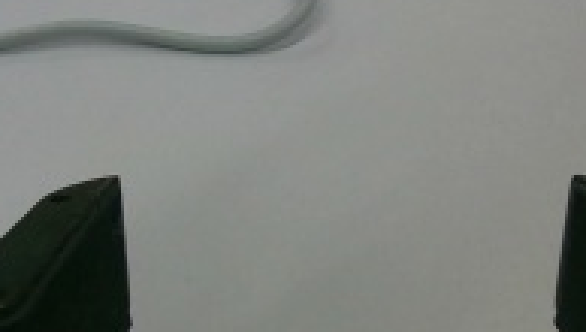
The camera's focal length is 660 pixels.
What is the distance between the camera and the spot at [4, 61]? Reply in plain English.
The camera depth at the spot at [4, 61] is 29.8 cm.
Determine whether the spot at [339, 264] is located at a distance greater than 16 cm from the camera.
Yep
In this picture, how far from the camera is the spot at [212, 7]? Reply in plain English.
Along the camera's viewing axis, the spot at [212, 7] is 31.7 cm out.
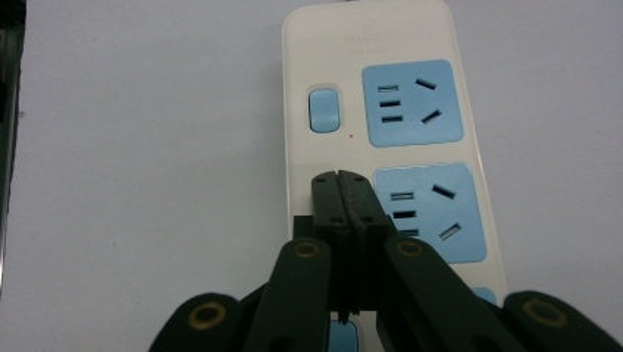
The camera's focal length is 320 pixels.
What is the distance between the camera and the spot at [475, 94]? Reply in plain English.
The camera depth at the spot at [475, 94] is 14.9 cm.
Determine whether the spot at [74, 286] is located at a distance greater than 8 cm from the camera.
Yep
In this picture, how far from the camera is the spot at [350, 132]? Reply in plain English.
Along the camera's viewing axis, the spot at [350, 132] is 11.8 cm out.
